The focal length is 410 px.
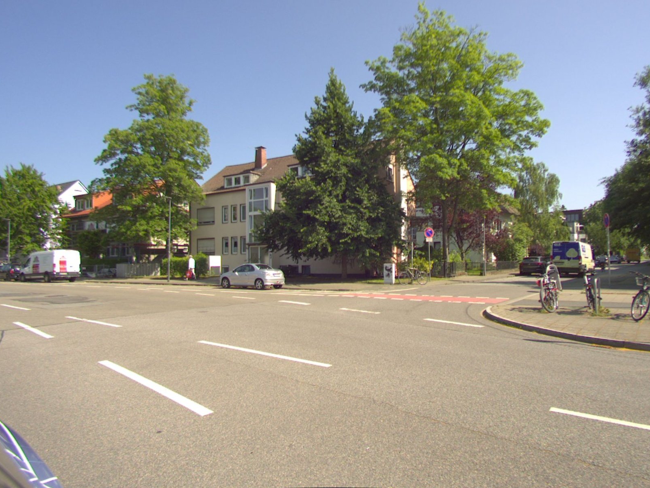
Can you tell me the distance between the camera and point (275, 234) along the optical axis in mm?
26749

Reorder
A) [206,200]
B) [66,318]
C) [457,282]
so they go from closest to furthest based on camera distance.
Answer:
[66,318], [457,282], [206,200]

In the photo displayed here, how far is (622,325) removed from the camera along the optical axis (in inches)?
321

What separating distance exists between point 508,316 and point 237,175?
31.0 metres

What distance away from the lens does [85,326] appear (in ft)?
31.0

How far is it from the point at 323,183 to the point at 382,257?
5.82m

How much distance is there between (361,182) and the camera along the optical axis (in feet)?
81.3

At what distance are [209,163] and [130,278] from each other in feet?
39.8

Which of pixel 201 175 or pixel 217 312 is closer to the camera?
pixel 217 312

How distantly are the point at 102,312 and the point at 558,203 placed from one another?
5278 centimetres

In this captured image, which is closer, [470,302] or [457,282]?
[470,302]

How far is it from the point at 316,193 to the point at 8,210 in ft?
124

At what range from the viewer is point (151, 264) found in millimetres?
44974

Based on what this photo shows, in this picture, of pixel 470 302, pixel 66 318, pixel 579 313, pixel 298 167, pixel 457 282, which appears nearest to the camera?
pixel 579 313

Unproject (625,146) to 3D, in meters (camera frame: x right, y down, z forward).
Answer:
(16.11, -5.09, 21.26)

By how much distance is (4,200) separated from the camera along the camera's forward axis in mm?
44089

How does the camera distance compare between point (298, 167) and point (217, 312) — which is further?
point (298, 167)

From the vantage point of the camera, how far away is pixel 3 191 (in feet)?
153

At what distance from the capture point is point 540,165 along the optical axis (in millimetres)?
49017

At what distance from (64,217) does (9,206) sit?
6.19 metres

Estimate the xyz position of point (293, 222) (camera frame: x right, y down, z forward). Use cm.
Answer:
(-186, -123, 2404)

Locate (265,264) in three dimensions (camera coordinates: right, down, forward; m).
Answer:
(-5.26, 1.77, 36.22)

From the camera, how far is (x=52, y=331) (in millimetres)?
8760
